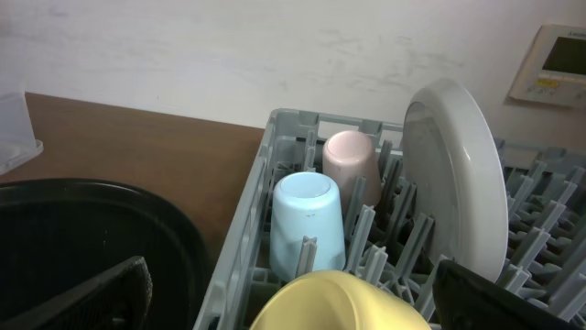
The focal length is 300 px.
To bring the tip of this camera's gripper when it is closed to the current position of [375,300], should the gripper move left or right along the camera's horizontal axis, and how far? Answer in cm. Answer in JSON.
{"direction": "right", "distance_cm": 4.2}

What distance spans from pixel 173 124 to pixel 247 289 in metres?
0.44

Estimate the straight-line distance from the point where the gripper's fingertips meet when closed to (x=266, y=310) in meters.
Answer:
0.09

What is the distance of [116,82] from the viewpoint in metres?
0.63

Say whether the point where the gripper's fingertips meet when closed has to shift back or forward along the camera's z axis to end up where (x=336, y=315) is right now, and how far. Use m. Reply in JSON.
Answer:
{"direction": "forward", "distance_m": 0.049}

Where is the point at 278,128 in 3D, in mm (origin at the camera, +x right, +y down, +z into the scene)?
(-17, -53, 446)

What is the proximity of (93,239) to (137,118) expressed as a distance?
1.163 feet

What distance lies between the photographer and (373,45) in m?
0.53

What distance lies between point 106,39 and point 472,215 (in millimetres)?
684

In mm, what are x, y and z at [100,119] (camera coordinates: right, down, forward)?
(-378, -88, 586)

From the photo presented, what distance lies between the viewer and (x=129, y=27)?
0.57 metres

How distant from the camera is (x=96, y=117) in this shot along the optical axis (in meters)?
0.59

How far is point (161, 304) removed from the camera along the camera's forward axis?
258mm

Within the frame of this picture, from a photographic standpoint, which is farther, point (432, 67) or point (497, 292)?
point (432, 67)

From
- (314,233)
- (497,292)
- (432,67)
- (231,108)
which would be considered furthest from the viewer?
(231,108)

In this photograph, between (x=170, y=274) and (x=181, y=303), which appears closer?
(x=181, y=303)

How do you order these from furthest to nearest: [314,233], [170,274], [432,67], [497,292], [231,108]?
1. [231,108]
2. [432,67]
3. [170,274]
4. [314,233]
5. [497,292]

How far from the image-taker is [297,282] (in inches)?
6.82

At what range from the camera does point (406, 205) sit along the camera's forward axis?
32.7cm

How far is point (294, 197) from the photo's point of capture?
0.811ft

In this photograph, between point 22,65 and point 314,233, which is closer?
point 314,233

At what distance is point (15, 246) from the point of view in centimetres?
29.8

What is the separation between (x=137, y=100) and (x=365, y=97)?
482 millimetres

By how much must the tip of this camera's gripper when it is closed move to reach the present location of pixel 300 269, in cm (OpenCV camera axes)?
(0.9, 5.1, 14.9)

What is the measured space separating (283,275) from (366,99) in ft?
1.36

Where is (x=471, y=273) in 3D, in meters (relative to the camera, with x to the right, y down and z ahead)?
(0.049, 0.030, 0.080)

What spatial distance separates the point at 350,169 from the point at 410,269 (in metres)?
0.12
